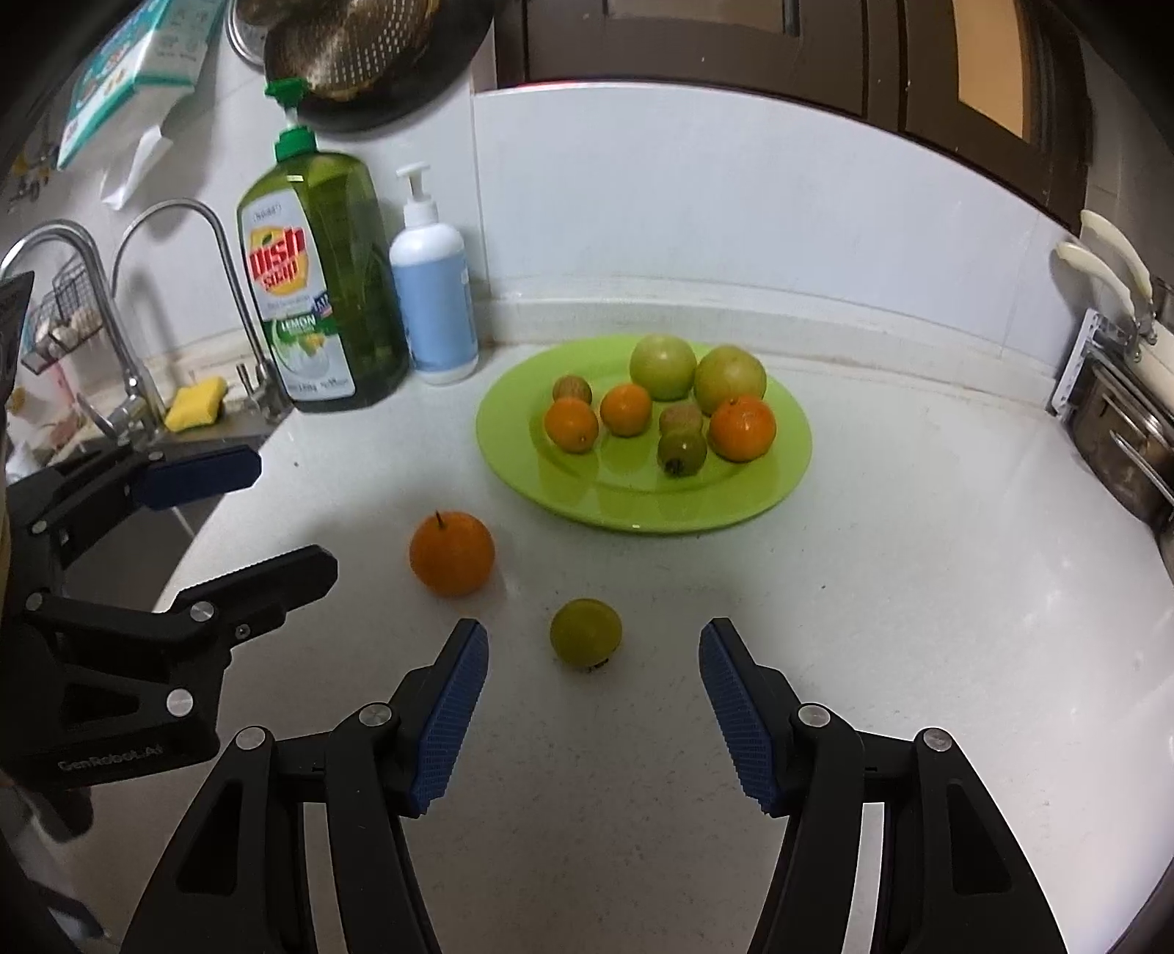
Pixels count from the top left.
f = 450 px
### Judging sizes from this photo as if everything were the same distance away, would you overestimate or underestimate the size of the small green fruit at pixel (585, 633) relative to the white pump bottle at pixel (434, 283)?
Overestimate.

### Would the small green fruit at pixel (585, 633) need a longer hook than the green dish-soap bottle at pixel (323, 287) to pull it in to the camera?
No.

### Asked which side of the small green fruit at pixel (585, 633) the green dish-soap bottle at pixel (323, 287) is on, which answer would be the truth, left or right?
Left.

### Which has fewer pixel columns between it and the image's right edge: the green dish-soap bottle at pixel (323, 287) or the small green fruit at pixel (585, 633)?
The small green fruit.

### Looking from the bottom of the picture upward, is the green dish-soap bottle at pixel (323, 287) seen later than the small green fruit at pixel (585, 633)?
Yes.

